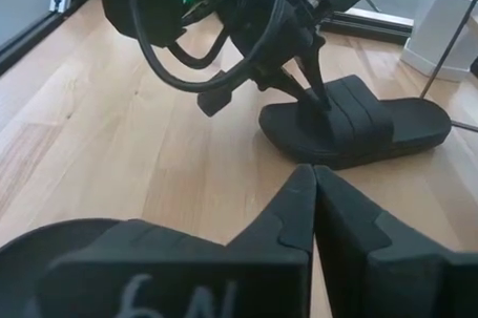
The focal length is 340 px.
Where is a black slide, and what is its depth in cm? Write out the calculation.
Pixel: (371, 130)
Edges: (345, 78), (364, 163)
Size in the image = sqrt((364 - 345)**2 + (163 - 78)**2) = 87 px
Physical size ~ 9.7 cm
Depth = focal length * physical size / size in the image = 340 * 9.7 / 87 = 37.9 cm
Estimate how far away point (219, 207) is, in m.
0.292
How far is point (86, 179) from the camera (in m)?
0.288
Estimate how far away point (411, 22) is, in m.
0.777
